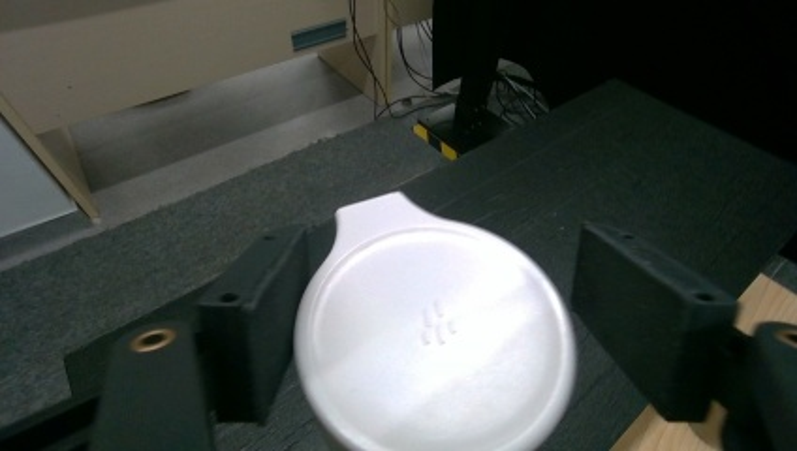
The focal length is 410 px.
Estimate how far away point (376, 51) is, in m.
1.696
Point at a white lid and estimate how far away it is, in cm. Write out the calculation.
Location: (435, 348)
Edge pixels: (297, 322), (568, 322)
Apparent size = 568 - 297 = 271 px
True size ≈ 5.3 cm
Depth = focal length × true size / apparent size = 410 × 5.3 / 271 = 8.0 cm
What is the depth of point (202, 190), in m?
1.574
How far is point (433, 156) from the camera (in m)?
1.763
